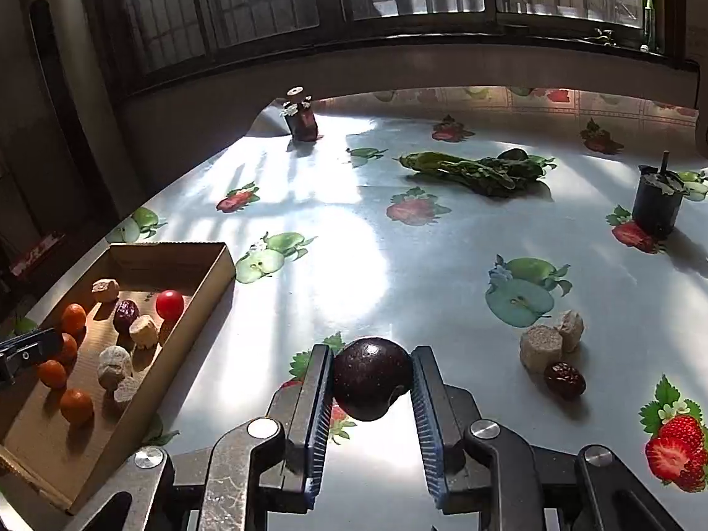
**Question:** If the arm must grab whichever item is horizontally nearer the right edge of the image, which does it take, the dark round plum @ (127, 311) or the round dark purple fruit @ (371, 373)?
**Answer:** The round dark purple fruit

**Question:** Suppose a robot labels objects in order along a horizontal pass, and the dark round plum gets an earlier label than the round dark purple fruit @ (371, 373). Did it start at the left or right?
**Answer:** Left

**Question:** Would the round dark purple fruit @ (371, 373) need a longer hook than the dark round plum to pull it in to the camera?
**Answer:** No

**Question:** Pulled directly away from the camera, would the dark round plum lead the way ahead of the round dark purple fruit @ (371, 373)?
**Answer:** Yes

